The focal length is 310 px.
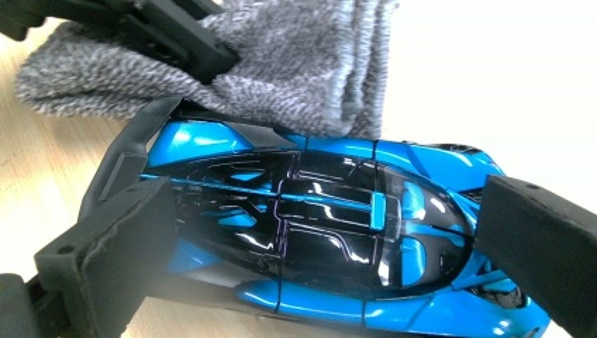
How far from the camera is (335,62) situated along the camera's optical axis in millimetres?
111

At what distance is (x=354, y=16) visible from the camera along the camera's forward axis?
4.32 inches

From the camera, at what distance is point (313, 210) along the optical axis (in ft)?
0.29

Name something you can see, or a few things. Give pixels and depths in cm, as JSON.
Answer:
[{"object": "blue toy car", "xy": [331, 233], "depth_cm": 8.7}]

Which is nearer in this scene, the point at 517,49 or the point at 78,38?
the point at 78,38

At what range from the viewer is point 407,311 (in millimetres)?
86

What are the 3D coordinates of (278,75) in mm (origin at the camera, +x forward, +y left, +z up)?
(122, 8, 37)

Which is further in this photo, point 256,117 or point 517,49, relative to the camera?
point 517,49

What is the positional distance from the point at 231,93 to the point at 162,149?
35 mm

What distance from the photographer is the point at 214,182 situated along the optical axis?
3.90 inches

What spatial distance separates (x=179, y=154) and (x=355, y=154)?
6.2cm

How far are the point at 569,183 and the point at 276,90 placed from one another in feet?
0.42

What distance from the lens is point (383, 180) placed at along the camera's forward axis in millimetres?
98

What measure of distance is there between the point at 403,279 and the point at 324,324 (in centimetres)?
2.7

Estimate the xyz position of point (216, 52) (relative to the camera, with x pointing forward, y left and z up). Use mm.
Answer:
(121, 33, 46)

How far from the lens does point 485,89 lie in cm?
15.2

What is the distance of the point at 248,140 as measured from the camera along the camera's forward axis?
10.9 cm

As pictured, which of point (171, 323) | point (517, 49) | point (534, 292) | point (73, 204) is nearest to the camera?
point (534, 292)
